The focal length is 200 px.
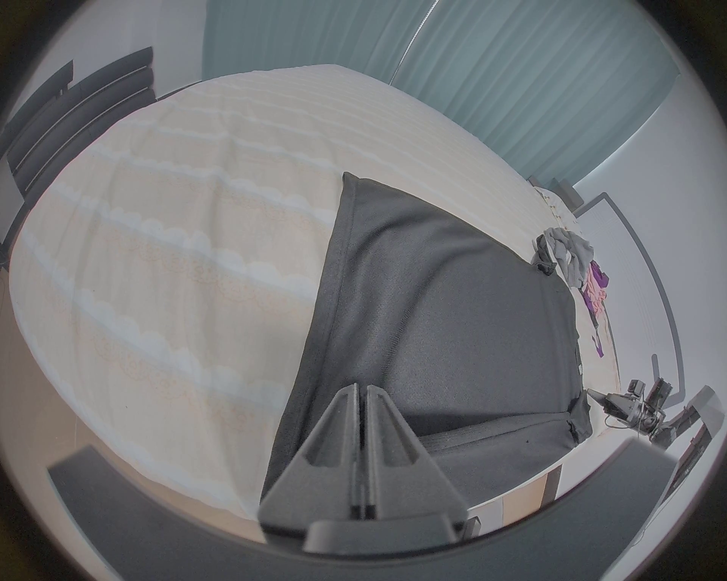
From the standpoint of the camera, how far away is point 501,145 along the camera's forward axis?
3.578ft

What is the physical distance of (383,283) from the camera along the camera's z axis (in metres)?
0.16

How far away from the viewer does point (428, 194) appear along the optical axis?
0.876 feet

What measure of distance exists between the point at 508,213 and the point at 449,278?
389 millimetres

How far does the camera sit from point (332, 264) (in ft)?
0.50

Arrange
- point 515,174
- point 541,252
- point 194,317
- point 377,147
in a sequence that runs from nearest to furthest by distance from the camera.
point 194,317
point 377,147
point 541,252
point 515,174

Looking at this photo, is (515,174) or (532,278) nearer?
(532,278)

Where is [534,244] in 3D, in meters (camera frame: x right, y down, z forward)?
(0.443, -0.119, 0.400)

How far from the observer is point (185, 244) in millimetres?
116

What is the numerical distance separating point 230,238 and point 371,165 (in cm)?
21.0

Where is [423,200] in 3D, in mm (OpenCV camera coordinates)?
(80, -119, 241)

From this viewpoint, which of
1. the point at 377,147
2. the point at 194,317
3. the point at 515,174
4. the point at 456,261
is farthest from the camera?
the point at 515,174

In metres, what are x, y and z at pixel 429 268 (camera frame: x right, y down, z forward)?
(0.067, -0.023, 0.192)

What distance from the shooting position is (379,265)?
167 millimetres

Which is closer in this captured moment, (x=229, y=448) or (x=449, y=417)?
(x=229, y=448)

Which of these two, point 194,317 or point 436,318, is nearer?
point 194,317

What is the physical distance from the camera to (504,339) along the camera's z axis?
20.1 centimetres

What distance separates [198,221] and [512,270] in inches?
15.85

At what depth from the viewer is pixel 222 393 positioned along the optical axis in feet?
0.31

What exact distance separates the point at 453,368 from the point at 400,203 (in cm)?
18.2

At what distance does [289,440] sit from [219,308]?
95 millimetres

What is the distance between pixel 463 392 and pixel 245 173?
0.966 ft

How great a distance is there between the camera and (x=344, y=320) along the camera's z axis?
138 millimetres
